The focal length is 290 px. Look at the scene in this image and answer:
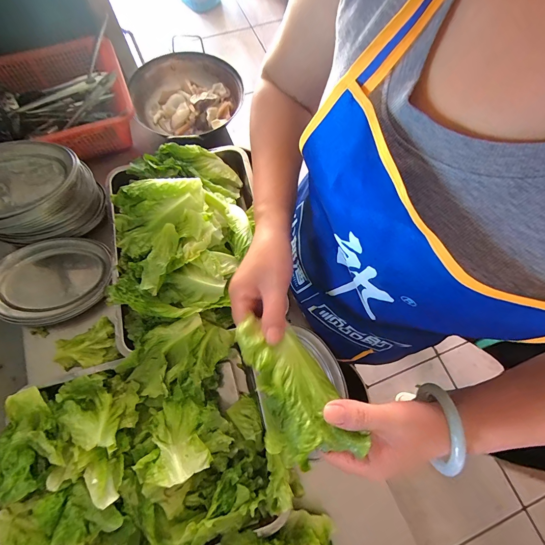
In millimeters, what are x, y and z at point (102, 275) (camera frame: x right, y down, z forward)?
(-319, 6, 540)

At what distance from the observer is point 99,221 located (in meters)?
0.592

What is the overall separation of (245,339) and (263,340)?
0.019 m

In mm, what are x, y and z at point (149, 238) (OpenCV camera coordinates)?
(-203, -56, 476)

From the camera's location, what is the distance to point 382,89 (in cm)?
19.4

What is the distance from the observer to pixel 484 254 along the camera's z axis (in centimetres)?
17.7

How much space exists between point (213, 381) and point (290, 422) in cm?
25.0

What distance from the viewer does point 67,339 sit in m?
0.531

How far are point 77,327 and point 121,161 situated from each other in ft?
1.350

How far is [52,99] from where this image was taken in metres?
0.650

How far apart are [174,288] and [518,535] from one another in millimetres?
1660

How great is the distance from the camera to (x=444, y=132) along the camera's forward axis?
0.175 metres

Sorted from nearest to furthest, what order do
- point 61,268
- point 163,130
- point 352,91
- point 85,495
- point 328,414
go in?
point 352,91 < point 328,414 < point 85,495 < point 61,268 < point 163,130

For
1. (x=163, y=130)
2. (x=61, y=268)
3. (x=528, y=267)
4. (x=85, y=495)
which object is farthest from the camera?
(x=163, y=130)

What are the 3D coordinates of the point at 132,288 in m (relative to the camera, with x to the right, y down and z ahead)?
(-0.229, 0.027, 0.472)

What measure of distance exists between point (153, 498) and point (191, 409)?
0.117m

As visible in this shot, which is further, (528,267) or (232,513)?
(232,513)

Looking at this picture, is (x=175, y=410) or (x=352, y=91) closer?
(x=352, y=91)

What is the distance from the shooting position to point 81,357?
49.4 centimetres

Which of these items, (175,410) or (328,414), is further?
(175,410)

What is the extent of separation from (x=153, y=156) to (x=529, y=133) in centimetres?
57.5

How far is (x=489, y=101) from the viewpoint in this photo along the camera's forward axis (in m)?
0.165

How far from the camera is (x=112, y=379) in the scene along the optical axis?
1.501 feet
